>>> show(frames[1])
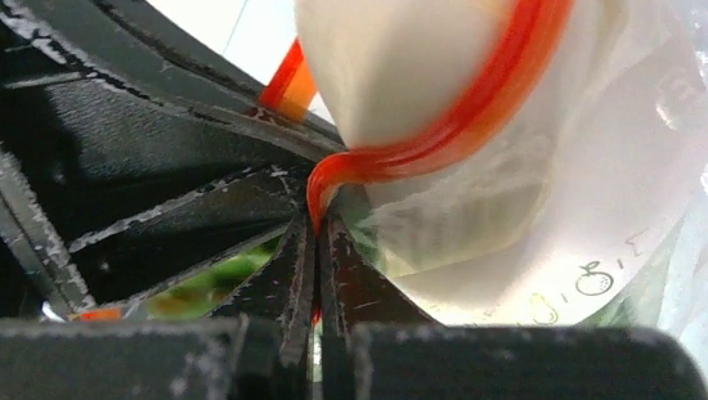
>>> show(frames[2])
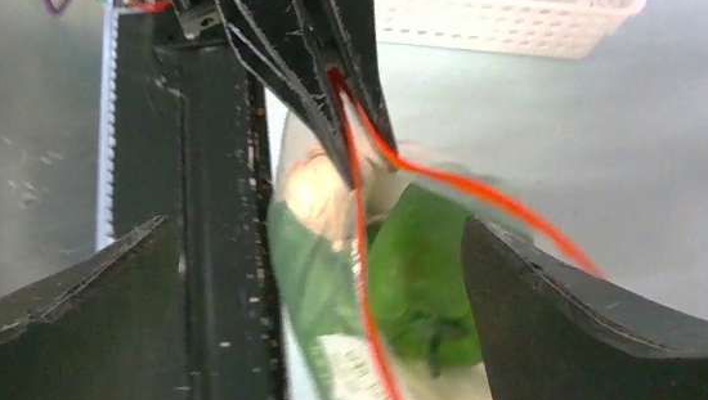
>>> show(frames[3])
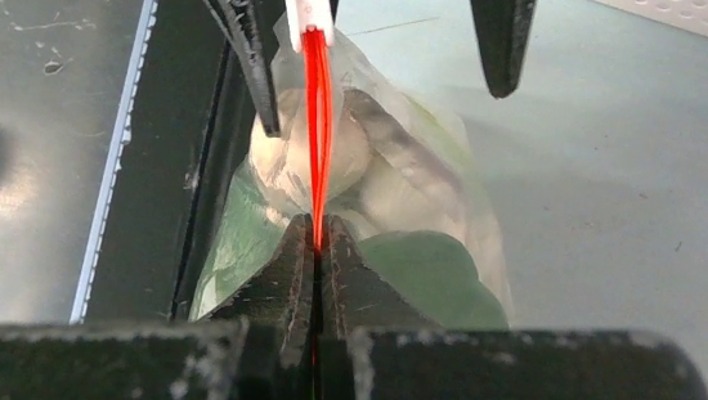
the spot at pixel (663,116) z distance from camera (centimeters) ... 37.7
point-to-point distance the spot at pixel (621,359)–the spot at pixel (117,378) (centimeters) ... 3.0
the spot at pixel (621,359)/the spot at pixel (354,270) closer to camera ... spot at pixel (621,359)
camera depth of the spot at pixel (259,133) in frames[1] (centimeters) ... 12.2
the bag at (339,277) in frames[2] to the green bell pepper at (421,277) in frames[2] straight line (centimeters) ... 3.5
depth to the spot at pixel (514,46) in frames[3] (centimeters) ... 16.2
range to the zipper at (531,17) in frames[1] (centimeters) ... 10.5
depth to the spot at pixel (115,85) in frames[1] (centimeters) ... 10.4
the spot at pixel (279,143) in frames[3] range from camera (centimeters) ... 17.4
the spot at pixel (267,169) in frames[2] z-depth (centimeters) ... 46.4
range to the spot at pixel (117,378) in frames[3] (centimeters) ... 3.3
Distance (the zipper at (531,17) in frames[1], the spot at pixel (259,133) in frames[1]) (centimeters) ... 6.1
